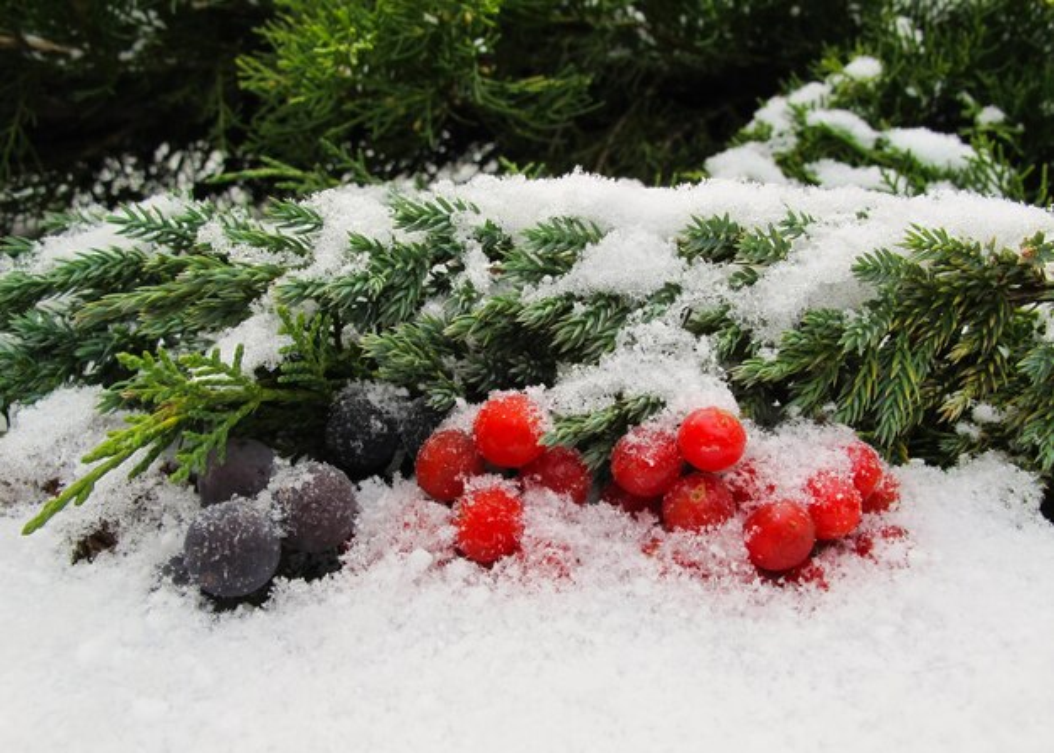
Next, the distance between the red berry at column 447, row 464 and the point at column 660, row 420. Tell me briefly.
Around 3 cm, point to point.

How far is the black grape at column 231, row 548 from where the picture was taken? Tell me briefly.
About 20 cm.

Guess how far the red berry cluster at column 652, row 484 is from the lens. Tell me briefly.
Maybe 21 cm.

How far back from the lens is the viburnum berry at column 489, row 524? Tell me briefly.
Depth: 21 cm.

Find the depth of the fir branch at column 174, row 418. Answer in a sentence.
That's 21 cm.

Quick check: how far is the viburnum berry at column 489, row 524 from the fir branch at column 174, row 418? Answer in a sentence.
That's roughly 5 cm.

